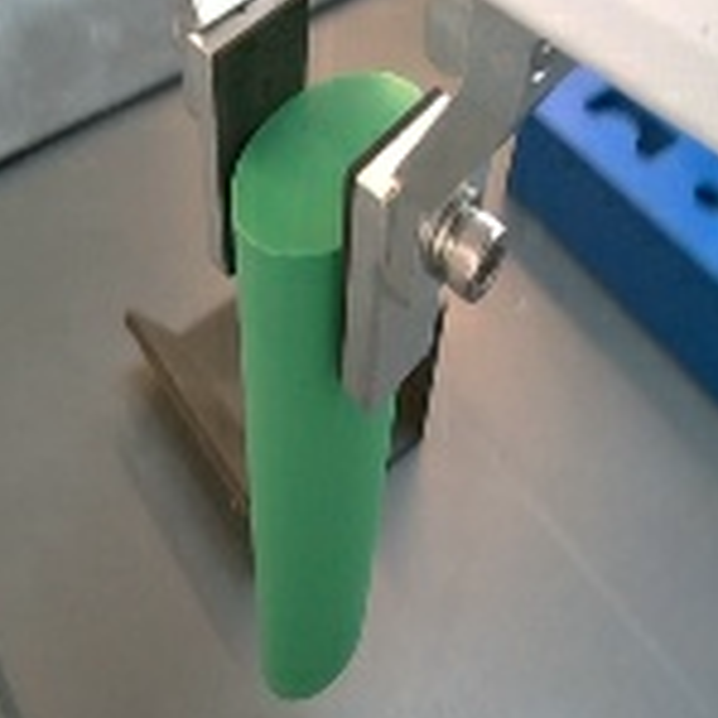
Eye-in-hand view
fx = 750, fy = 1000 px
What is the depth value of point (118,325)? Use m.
0.43 m

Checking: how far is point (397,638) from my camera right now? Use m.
0.34 m

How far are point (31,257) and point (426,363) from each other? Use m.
0.25 m

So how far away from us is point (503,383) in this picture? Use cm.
43 cm

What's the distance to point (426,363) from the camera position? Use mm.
367 mm

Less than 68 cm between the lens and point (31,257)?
Yes

